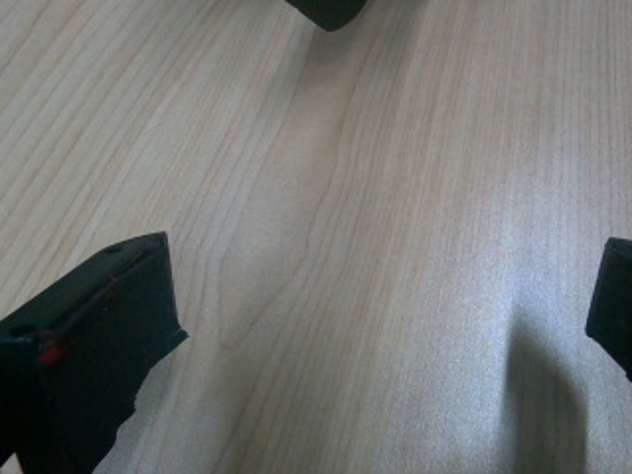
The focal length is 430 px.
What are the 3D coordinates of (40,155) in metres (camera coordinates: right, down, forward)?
(-0.092, -0.027, 0.148)

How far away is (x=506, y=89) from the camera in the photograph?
0.142 m

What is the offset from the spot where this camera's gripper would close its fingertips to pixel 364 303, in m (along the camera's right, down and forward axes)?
(-0.004, 0.010, 0.000)

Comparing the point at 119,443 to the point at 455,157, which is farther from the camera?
the point at 455,157

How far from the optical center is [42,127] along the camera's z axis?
0.153 meters

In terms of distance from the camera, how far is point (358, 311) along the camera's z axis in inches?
4.41

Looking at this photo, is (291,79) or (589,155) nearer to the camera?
(589,155)

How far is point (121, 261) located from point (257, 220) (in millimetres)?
59

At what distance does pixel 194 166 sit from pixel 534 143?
4.25 inches

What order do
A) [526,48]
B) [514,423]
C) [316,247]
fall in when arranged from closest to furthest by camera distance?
1. [514,423]
2. [316,247]
3. [526,48]

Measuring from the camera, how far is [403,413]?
100 mm

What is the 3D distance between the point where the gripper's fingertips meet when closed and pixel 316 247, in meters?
0.019

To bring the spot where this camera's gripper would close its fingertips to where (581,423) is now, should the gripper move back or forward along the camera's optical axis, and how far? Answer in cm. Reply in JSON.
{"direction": "back", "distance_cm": 1.8}

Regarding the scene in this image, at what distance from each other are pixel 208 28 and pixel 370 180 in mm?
95

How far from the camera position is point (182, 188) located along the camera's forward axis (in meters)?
0.136

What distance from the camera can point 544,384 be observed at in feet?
0.325

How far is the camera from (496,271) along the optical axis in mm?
113

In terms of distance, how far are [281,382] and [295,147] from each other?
7.3 cm

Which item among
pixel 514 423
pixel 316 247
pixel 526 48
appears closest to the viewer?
pixel 514 423

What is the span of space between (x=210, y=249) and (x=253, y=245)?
0.041 feet

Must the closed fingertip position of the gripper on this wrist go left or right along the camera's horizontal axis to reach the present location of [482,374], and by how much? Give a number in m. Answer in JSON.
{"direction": "right", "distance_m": 0.024}

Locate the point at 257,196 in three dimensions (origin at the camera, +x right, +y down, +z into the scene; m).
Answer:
(-0.017, -0.012, 0.132)

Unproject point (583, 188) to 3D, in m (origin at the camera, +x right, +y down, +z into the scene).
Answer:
(0.079, -0.014, 0.122)

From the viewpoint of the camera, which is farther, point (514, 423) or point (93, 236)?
point (93, 236)

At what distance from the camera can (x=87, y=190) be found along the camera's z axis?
0.139m

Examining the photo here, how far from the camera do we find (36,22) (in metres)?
0.181

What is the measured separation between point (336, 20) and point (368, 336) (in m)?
0.090
